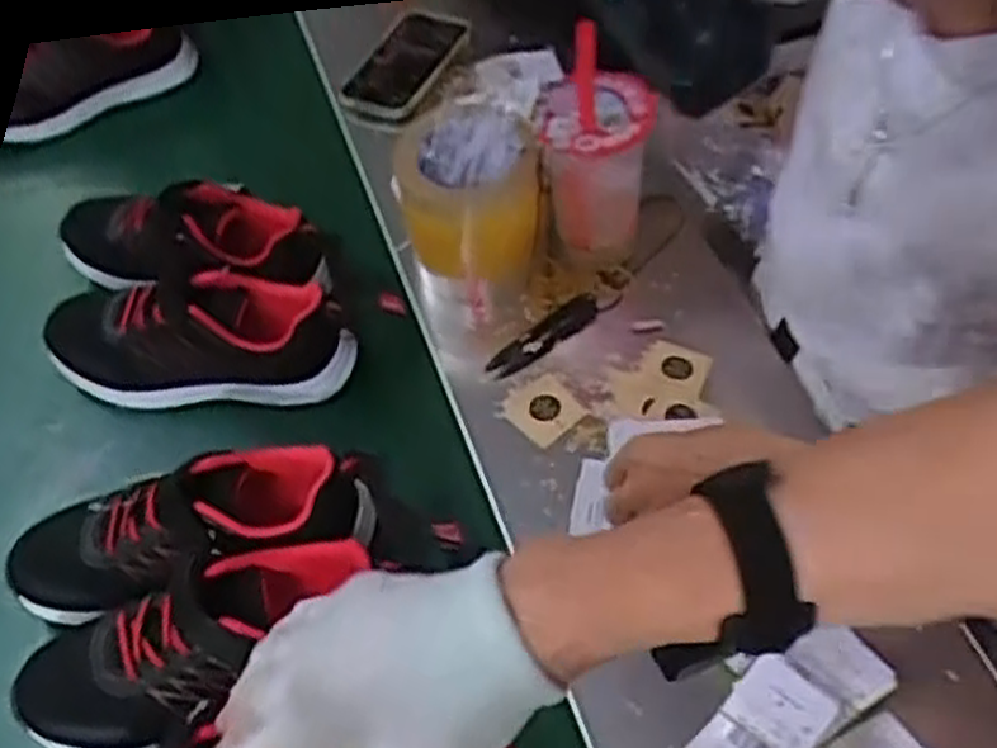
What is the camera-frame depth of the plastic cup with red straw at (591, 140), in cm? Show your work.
Edges: (596, 30), (558, 235)
Physical size parallel to the image plane ≈ 15.9 cm
Size in pixels = sqrt((596 - 558)^2 + (235 - 30)^2) = 208 px
Focal length ≈ 1010 px
Depth = focal length * physical size / size in pixels = 1010 * 15.9 / 208 = 77.2 cm
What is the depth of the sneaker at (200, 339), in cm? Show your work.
Edges: (44, 345), (354, 335)
Physical size parallel to the image plane ≈ 23.5 cm
Size in pixels = sqrt((354 - 44)^2 + (345 - 335)^2) = 310 px
Depth = focal length * physical size / size in pixels = 1010 * 23.5 / 310 = 76.6 cm
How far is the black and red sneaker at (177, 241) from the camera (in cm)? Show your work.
Edges: (58, 234), (317, 233)
Physical size parallel to the image plane ≈ 20.2 cm
Size in pixels = sqrt((317 - 58)^2 + (234 - 233)^2) = 259 px
Depth = focal length * physical size / size in pixels = 1010 * 20.2 / 259 = 78.8 cm
